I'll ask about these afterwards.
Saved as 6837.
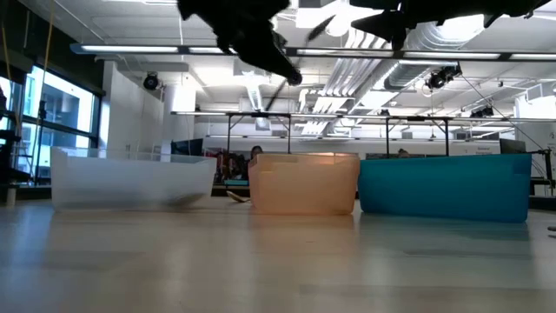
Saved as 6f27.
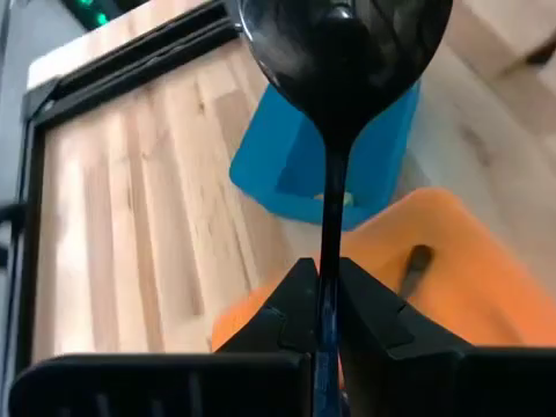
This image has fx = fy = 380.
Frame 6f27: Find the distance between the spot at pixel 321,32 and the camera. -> Approx. 8 cm
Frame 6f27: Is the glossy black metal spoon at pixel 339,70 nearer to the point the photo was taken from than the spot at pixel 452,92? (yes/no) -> Yes
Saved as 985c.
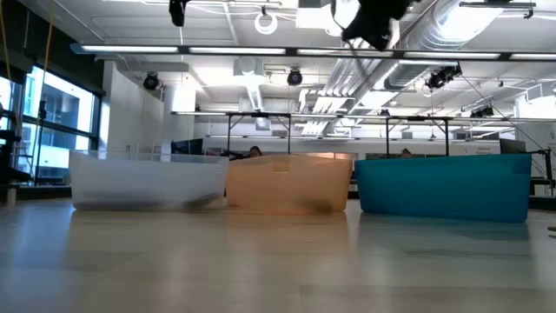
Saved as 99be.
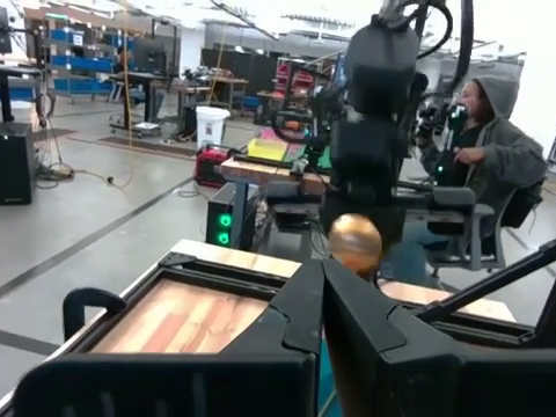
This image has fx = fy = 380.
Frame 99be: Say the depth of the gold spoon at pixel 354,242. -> Approx. 30 cm
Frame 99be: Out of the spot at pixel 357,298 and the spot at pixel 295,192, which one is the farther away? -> The spot at pixel 295,192
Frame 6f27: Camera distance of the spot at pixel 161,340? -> Approx. 33 cm
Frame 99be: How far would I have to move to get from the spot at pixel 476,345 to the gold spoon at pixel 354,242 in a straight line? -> Approx. 52 cm
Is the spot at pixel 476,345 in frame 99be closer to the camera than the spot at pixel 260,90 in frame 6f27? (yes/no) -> No
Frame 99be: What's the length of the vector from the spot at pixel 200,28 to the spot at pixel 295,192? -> Approx. 544 cm
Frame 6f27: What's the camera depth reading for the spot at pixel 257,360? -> Approx. 3 cm
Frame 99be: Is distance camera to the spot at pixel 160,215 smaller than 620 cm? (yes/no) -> Yes
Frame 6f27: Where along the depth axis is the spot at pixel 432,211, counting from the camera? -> Approx. 29 cm
